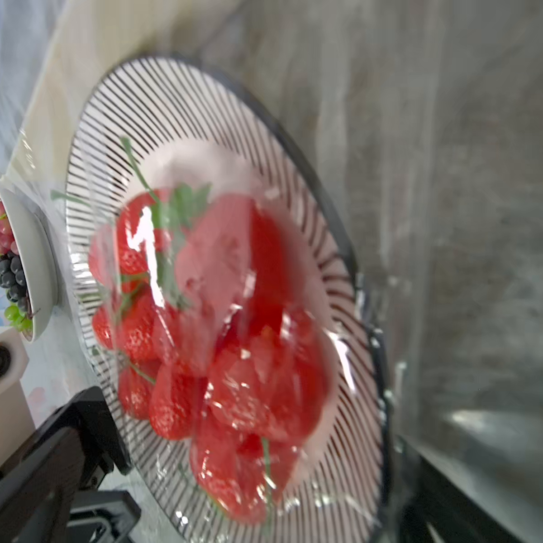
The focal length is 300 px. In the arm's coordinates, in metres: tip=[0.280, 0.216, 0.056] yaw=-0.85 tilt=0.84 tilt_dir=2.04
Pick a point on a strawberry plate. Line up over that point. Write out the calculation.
Strawberry plate: pixel (175, 119)
Spot straight below the gripper: (311, 384)
Error right in the image ~ -0.051 m
Error up in the image ~ 0.094 m
Image right, in the arm's axes = (cos(yaw), sin(yaw)) = (cos(-0.85), sin(-0.85)) = (0.660, -0.751)
Image up, in the arm's axes = (-sin(yaw), cos(yaw)) = (0.751, 0.660)
Move = error right * image right + error up * image up = -0.051 * (0.660, -0.751) + 0.094 * (0.751, 0.660) = (0.037, 0.100) m
New position = tip + move = (0.280, 0.216) + (0.037, 0.100) = (0.317, 0.316) m
Distance to move = sqrt(0.037**2 + 0.100**2) = 0.107 m
Already lined up (within 0.02 m)? 0.107 >= 0.02, so no
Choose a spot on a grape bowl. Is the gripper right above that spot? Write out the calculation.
Grape bowl: pixel (25, 270)
Spot straight below the gripper: (311, 384)
Error right in the image ~ -0.332 m
Error up in the image ~ -0.017 m, ignoring height (the point only appears above the landing spot because of the viewpoint)
Image right, in the arm's axes = (cos(yaw), sin(yaw)) = (cos(-0.85), sin(-0.85)) = (0.660, -0.751)
Image up, in the arm's axes = (-sin(yaw), cos(yaw)) = (0.751, 0.660)
Move = error right * image right + error up * image up = -0.332 * (0.660, -0.751) + (-0.017) * (0.751, 0.660) = (-0.232, 0.238) m
New position = tip + move = (0.280, 0.216) + (-0.232, 0.238) = (0.048, 0.454) m
Distance to move = sqrt((-0.232)**2 + 0.238**2) = 0.332 m
Lined up (within 0.02 m)? 0.332 >= 0.02, so no
